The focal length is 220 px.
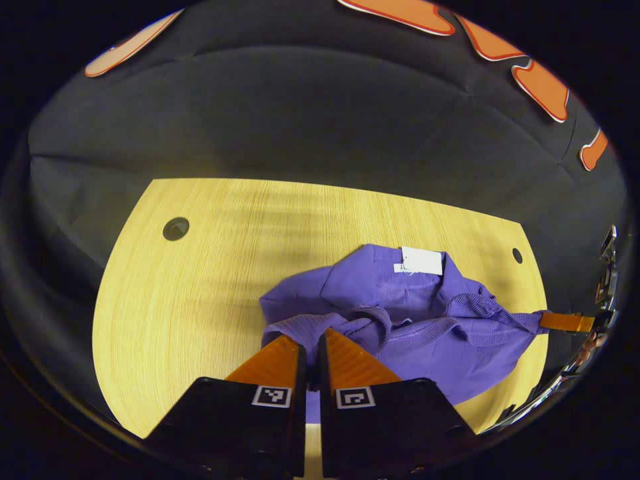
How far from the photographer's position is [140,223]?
0.355 metres

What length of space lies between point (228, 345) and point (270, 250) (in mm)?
201

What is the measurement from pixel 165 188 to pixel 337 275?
18.05 inches

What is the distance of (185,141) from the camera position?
0.296 metres

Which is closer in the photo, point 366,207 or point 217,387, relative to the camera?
point 217,387

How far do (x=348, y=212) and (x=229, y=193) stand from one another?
0.838 feet

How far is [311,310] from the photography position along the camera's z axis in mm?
300

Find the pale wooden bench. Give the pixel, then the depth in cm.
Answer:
(200, 287), 31.9 cm

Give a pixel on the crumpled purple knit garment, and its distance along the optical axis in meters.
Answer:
(420, 313), 0.305 meters

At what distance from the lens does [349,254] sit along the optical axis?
384mm

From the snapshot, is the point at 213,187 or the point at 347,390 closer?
the point at 347,390

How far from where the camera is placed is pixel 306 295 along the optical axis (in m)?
0.312

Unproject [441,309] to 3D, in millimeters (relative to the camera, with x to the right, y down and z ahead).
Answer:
(208, 131, 304)

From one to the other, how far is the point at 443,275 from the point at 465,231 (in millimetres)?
200

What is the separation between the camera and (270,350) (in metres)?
0.100

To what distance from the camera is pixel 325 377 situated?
0.077m

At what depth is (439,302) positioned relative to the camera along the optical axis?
12.28 inches

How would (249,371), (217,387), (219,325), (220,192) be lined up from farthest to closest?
(220,192)
(219,325)
(249,371)
(217,387)

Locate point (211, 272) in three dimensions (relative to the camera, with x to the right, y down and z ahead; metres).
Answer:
(-0.190, 0.064, 0.335)
